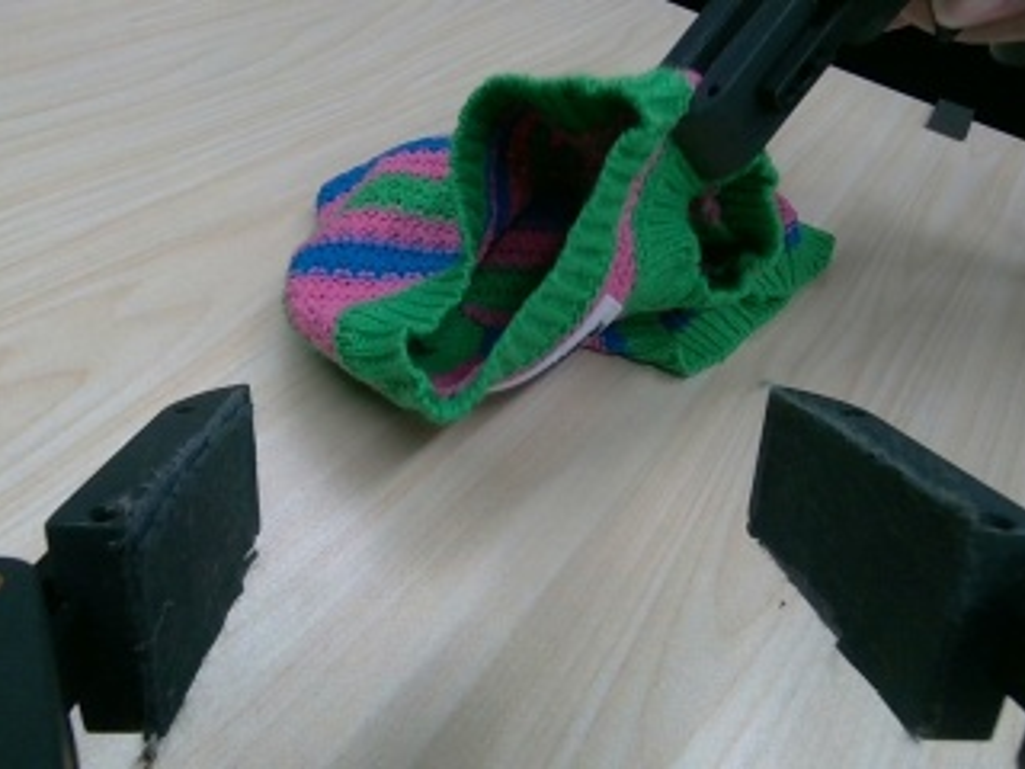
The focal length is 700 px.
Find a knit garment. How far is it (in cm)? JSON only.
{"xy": [526, 238], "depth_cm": 21.3}
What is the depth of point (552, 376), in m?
0.21
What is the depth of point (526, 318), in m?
0.16
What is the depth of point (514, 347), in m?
0.16
